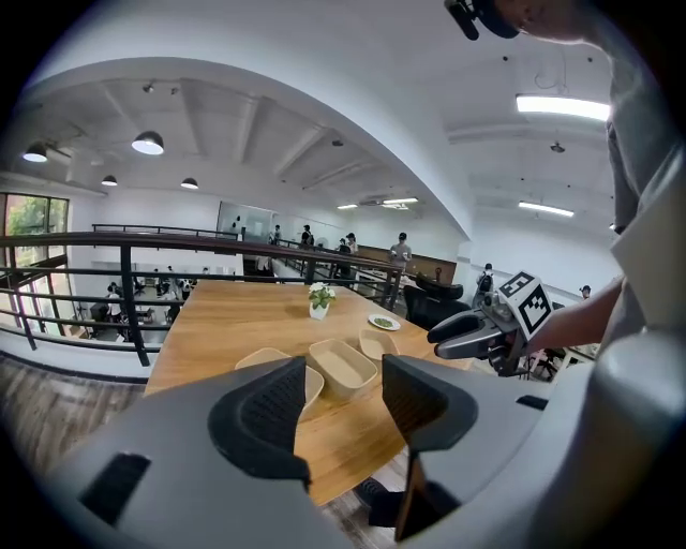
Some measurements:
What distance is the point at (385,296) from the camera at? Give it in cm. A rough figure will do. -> 211 cm.
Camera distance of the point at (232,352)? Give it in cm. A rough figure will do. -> Somewhere near 34 cm.
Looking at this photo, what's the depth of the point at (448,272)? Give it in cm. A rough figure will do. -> Depth: 431 cm.
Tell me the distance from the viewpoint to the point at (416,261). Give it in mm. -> 4872 mm, roughly.
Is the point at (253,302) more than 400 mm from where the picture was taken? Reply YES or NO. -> YES
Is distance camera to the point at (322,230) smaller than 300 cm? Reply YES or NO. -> NO
